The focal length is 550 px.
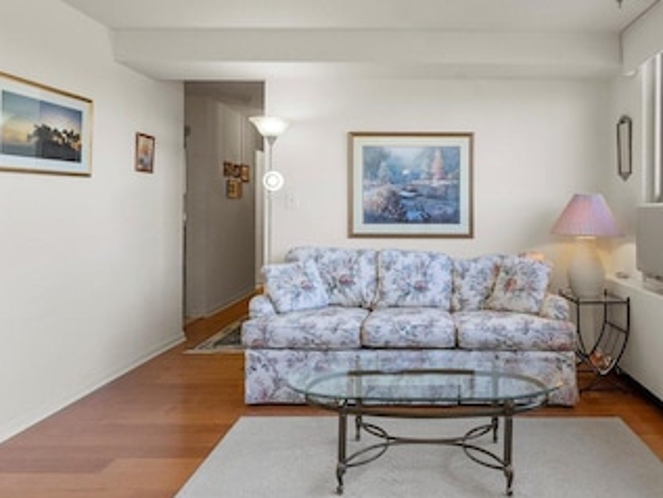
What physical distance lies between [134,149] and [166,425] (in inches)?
88.3

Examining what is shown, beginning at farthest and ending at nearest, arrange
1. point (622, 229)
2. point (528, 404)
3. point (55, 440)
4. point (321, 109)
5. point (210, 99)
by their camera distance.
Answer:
point (210, 99) → point (321, 109) → point (622, 229) → point (55, 440) → point (528, 404)

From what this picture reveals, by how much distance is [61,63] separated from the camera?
12.4 feet

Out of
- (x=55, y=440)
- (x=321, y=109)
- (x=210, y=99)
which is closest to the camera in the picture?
(x=55, y=440)

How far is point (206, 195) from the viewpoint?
6.27 m

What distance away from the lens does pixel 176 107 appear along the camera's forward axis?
17.2 feet

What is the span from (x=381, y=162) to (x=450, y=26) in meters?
1.22

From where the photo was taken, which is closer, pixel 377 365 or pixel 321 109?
pixel 377 365

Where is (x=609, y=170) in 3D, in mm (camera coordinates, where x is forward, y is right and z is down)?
(4120, 2273, -638)

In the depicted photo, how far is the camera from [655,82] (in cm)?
342

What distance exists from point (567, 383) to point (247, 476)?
6.33ft

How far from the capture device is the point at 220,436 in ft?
10.5

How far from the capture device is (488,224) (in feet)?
14.4

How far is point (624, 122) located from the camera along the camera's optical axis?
3.79 metres

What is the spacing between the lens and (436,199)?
4.43m

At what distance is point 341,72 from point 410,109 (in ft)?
2.09

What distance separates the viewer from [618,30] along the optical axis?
3.59 meters

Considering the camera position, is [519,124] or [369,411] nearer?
[369,411]

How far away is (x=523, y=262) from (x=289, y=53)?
2.31m

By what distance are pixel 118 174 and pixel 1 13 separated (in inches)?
53.4

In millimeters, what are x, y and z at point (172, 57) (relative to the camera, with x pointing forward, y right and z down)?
(4240, -1121, -1424)

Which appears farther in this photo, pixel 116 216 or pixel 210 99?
pixel 210 99

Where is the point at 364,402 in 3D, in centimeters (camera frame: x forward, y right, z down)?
(248, 17, 67)
